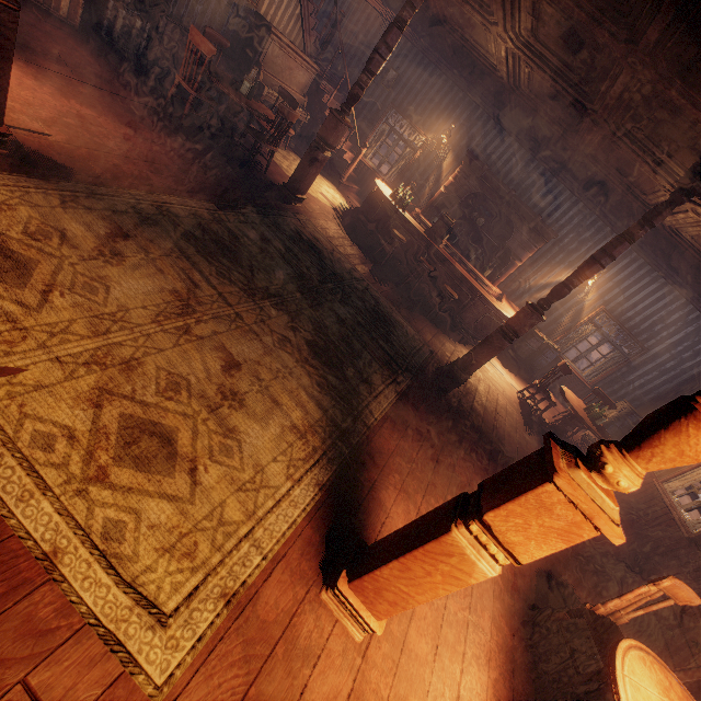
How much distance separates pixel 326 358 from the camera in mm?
3844

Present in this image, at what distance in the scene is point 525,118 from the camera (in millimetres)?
7727

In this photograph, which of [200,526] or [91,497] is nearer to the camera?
[91,497]

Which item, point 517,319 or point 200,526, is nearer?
point 200,526

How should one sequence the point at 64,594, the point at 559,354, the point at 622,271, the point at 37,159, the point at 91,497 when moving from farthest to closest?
1. the point at 559,354
2. the point at 622,271
3. the point at 37,159
4. the point at 91,497
5. the point at 64,594

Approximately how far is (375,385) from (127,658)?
10.0 feet

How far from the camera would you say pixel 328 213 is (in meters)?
7.70

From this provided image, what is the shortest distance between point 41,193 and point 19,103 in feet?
4.99

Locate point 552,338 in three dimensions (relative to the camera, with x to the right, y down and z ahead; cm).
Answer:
(568, -32, 984)

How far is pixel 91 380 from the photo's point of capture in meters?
2.11

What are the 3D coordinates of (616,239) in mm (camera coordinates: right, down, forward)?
(3594, -1504, 4742)

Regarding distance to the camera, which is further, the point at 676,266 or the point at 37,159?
the point at 676,266

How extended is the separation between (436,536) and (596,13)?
4822 millimetres

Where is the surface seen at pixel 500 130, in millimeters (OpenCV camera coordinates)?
(3876, -5693, 9086)

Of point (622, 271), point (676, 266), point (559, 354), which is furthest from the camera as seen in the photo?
point (559, 354)

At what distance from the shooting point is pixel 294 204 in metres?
6.57

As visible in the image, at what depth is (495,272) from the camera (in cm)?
995

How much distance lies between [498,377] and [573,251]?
425 cm

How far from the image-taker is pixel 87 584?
154 cm

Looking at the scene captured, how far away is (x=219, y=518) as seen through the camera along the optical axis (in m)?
2.07

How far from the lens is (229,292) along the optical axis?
3.52 m

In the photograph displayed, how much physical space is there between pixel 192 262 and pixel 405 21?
4.87m

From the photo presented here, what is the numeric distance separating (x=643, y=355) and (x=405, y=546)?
33.7 feet
